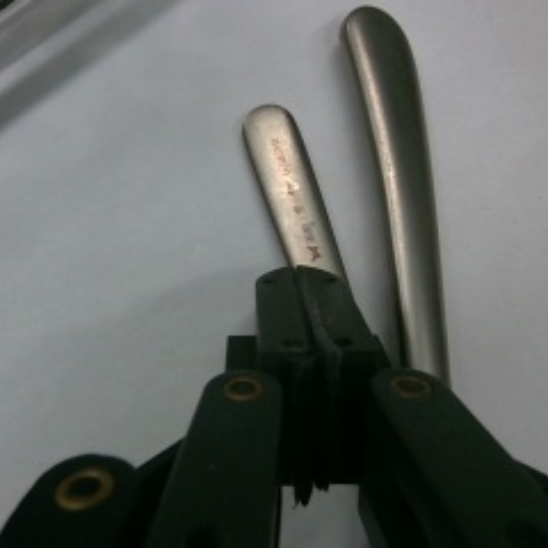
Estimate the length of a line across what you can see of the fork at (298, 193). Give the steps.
Real span ≈ 1.2 cm
Endpoints: (267, 203), (317, 187)
Span in the image = √((317 - 267)² + (203 - 187)²) = 52 px
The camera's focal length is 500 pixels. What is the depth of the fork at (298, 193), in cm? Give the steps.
Depth = focal length × real span / span in the image = 500 × 1.2 / 52 = 11.5 cm
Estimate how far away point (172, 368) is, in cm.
10.9
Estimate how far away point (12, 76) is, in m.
0.117
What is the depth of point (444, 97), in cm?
12.0
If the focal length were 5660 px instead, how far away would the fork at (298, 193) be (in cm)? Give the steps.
Depth = focal length × real span / span in the image = 5660 × 1.2 / 52 = 130.6 cm
